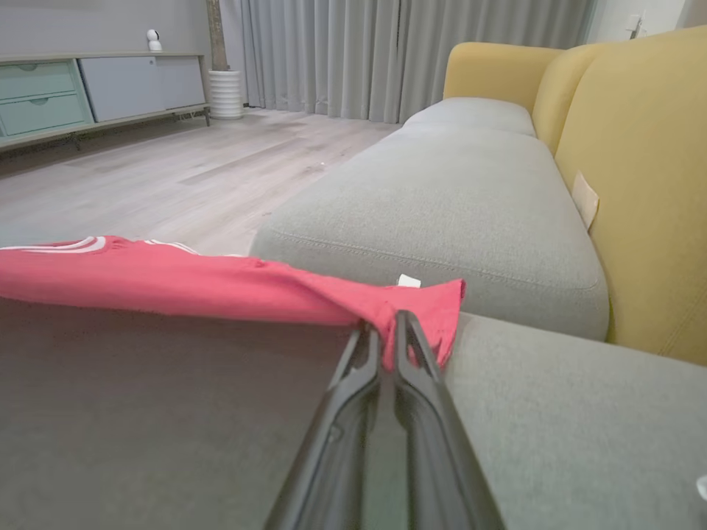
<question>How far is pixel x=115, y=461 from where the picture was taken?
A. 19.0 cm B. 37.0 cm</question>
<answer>A. 19.0 cm</answer>
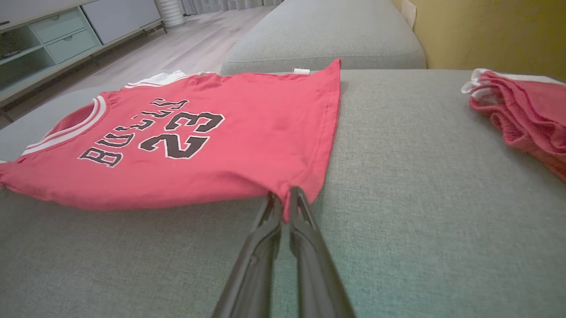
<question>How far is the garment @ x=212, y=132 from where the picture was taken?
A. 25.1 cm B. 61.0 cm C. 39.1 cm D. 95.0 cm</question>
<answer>A. 25.1 cm</answer>
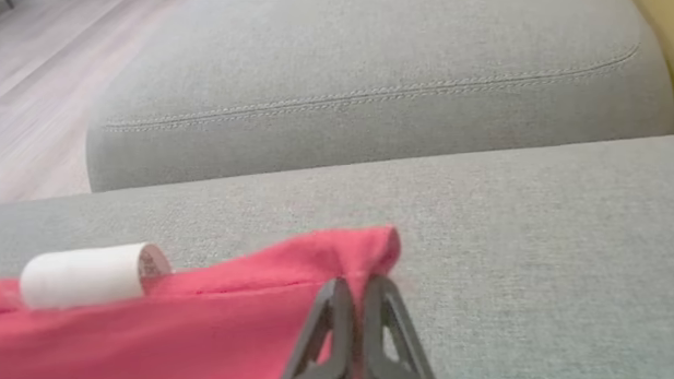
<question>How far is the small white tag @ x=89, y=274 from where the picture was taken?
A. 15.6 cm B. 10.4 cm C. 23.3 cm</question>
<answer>B. 10.4 cm</answer>
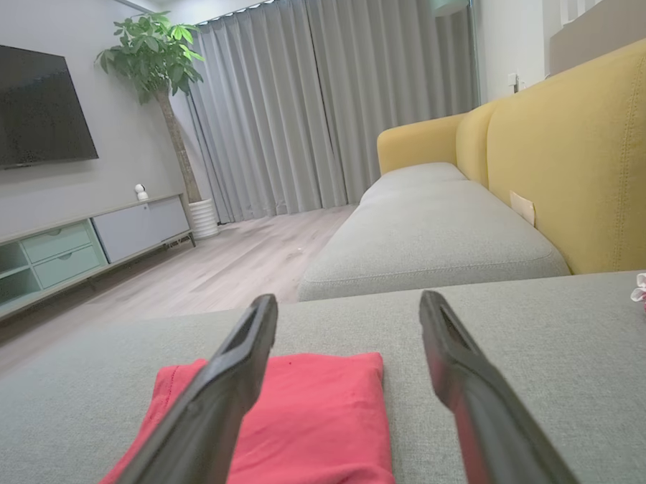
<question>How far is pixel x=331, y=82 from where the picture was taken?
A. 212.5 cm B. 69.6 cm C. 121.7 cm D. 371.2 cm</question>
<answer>D. 371.2 cm</answer>
